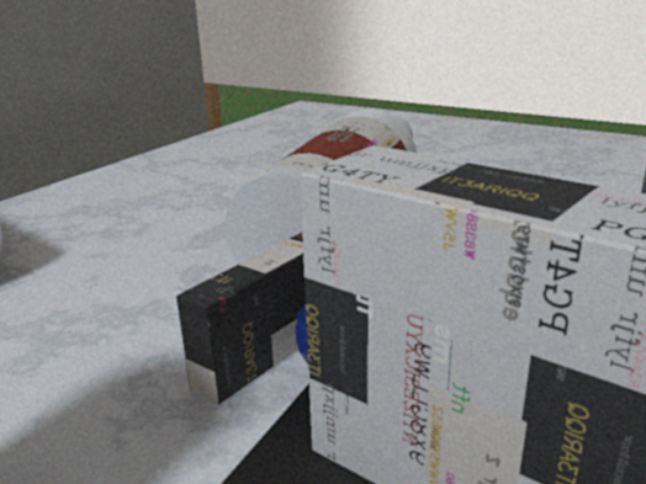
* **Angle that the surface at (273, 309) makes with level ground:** 90 deg
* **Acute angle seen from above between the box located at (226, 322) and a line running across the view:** 52 deg
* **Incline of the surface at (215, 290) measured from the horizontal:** 0 deg
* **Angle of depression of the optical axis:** 23 deg
